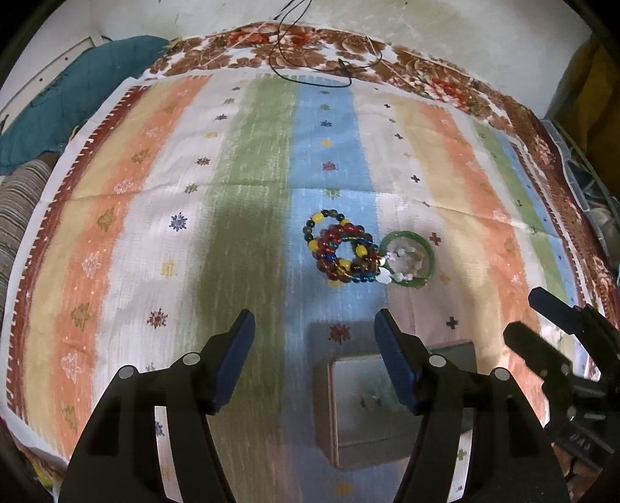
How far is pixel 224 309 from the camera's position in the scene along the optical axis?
21.7 centimetres

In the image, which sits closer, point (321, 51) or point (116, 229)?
point (116, 229)

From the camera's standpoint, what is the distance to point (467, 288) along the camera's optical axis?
0.883ft

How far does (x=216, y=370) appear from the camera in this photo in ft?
0.232

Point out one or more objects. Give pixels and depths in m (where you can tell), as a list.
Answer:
- green bangle [408,257]
- striped cloth [255,163]: 0.311 m

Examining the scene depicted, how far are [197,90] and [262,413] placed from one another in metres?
0.589

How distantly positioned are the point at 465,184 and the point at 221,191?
41.4 centimetres

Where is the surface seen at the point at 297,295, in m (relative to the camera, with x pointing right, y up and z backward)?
(-0.017, -0.040, -0.240)

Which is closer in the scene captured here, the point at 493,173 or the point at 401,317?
the point at 401,317

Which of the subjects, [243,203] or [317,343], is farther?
[243,203]

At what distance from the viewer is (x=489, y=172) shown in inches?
16.39

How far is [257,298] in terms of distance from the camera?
230 mm

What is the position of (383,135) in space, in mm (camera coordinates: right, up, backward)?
(126, 220, -385)

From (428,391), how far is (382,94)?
0.619 m

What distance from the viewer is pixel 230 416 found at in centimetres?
17.0

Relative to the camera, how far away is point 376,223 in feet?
0.959

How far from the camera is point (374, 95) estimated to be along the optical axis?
1.518 ft

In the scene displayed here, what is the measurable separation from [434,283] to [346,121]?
1.045ft
